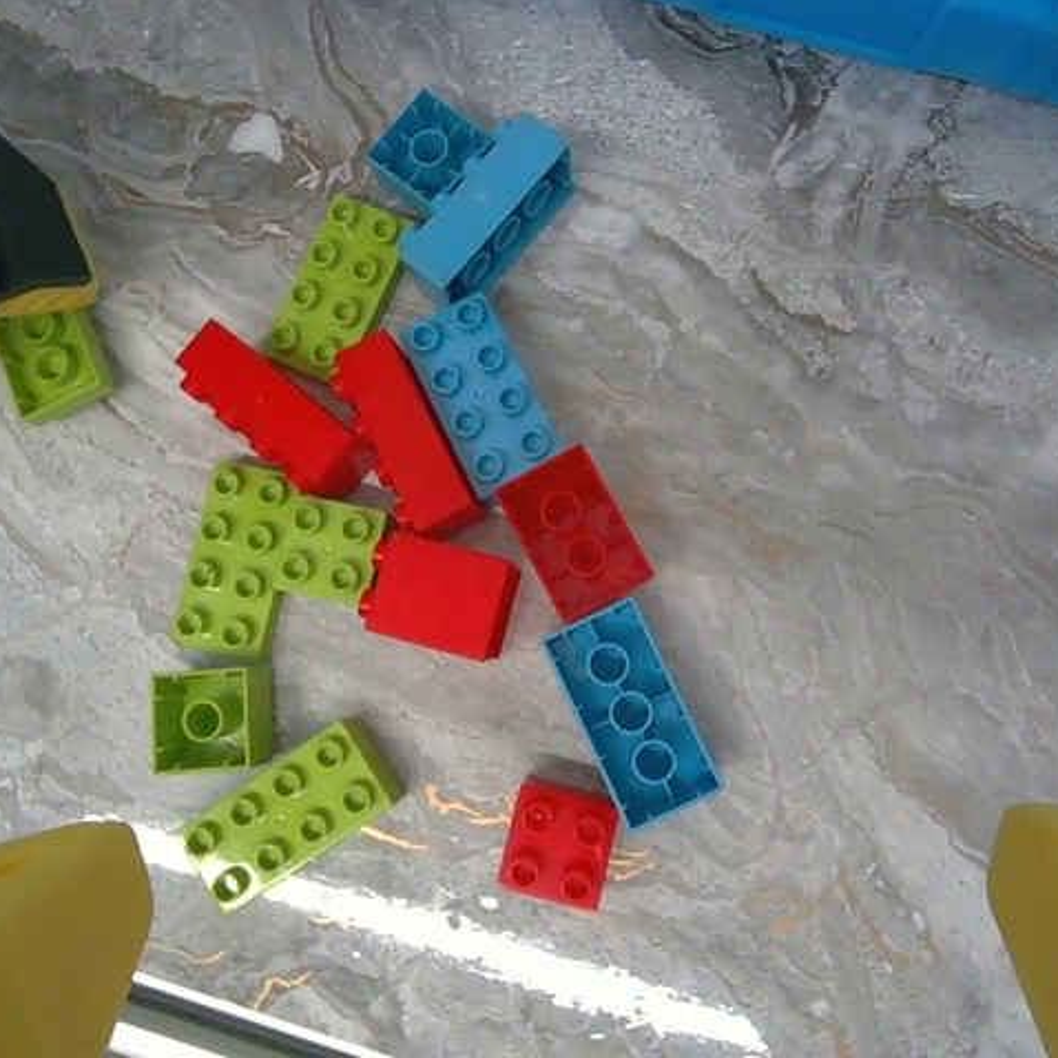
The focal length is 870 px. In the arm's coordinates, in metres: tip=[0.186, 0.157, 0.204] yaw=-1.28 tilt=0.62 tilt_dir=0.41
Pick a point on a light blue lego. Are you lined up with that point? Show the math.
Light blue lego: at (607, 660)
Going straight down, the gripper lands at: (615, 738)
Offset right in the image: about -0.002 m
Offset up in the image: about 0.024 m
Image right, in the arm's axes = (cos(yaw), sin(yaw)) = (cos(-1.28), sin(-1.28)) = (0.287, -0.958)
Image up, in the arm's axes = (-sin(yaw), cos(yaw)) = (0.958, 0.287)
Move = offset right * image right + offset up * image up = -0.002 * (0.287, -0.958) + 0.024 * (0.958, 0.287) = (0.022, 0.009) m
Goal = tip + move = (0.186, 0.157) + (0.022, 0.009) = (0.208, 0.166) m
Distance to move = sqrt(0.022^2 + 0.009^2) = 0.024 m
Lined up (within 0.02 m)? 0.024 >= 0.02, so no
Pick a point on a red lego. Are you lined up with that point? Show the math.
Red lego: at (578, 538)
Going straight down, the gripper lands at: (615, 738)
Offset right in the image: about -0.010 m
Offset up in the image: about 0.061 m
Image right, in the arm's axes = (cos(yaw), sin(yaw)) = (cos(-1.28), sin(-1.28)) = (0.287, -0.958)
Image up, in the arm's axes = (-sin(yaw), cos(yaw)) = (0.958, 0.287)
Move = offset right * image right + offset up * image up = -0.010 * (0.287, -0.958) + 0.061 * (0.958, 0.287) = (0.056, 0.027) m
Goal = tip + move = (0.186, 0.157) + (0.056, 0.027) = (0.242, 0.184) m
Distance to move = sqrt(0.056^2 + 0.027^2) = 0.062 m
Lined up (within 0.02 m)? 0.062 >= 0.02, so no
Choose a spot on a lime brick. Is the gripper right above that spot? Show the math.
Lime brick: at (337, 782)
Going straight down, the gripper lands at: (615, 738)
Offset right in the image: about -0.087 m
Offset up in the image: about -0.012 m
Image right, in the arm's axes = (cos(yaw), sin(yaw)) = (cos(-1.28), sin(-1.28)) = (0.287, -0.958)
Image up, in the arm's axes = (-sin(yaw), cos(yaw)) = (0.958, 0.287)
Move = offset right * image right + offset up * image up = -0.087 * (0.287, -0.958) + (-0.012) * (0.958, 0.287) = (-0.036, 0.080) m
Goal = tip + move = (0.186, 0.157) + (-0.036, 0.080) = (0.150, 0.237) m
Distance to move = sqrt((-0.036)^2 + 0.080^2) = 0.088 m
Lined up (within 0.02 m)? 0.088 >= 0.02, so no
